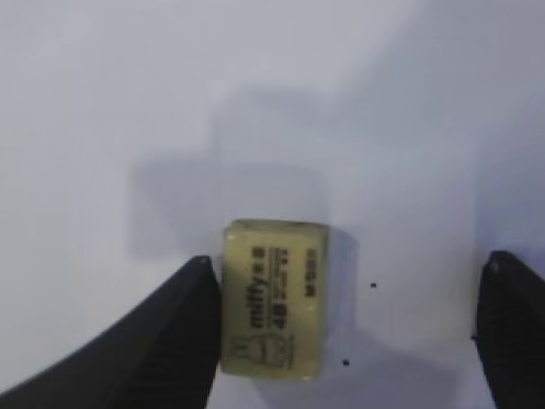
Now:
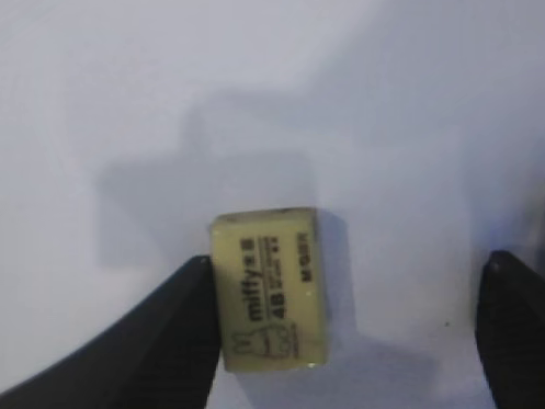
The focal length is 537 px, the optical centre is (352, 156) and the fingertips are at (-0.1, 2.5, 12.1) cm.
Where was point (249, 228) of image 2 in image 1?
[262, 237]
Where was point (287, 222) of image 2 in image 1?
[300, 236]
